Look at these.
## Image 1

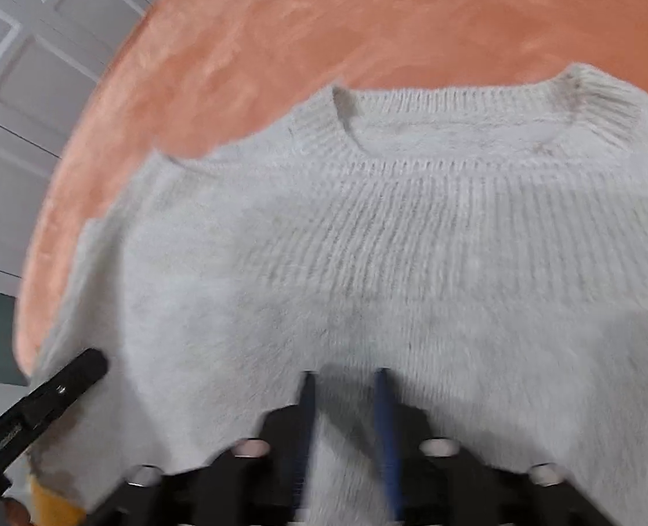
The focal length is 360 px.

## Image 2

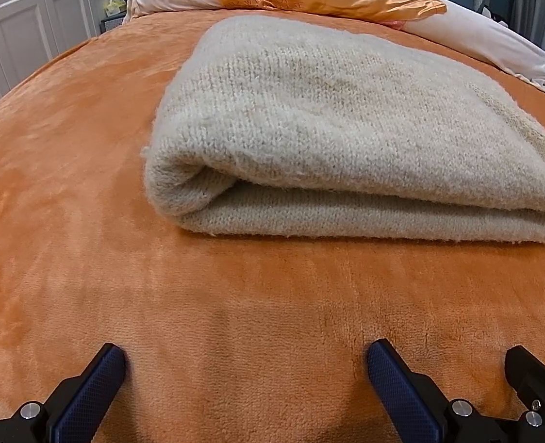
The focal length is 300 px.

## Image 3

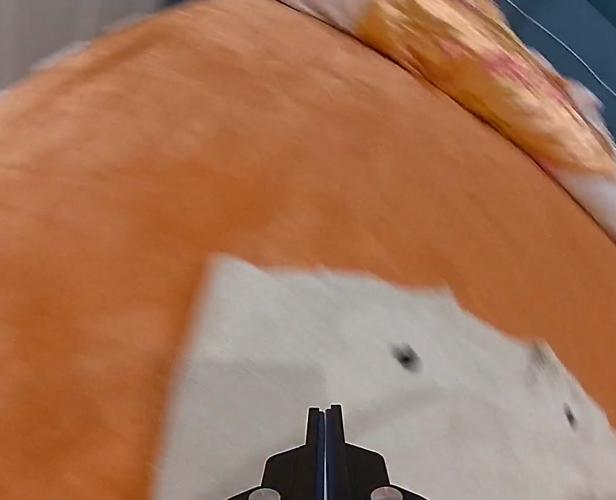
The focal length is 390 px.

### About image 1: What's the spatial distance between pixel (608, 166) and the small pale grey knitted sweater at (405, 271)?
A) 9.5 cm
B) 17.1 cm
A) 9.5 cm

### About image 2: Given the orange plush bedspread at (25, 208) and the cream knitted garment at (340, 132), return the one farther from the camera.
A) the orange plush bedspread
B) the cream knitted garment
A) the orange plush bedspread

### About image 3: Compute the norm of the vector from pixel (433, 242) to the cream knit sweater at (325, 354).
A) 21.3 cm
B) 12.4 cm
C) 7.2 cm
A) 21.3 cm

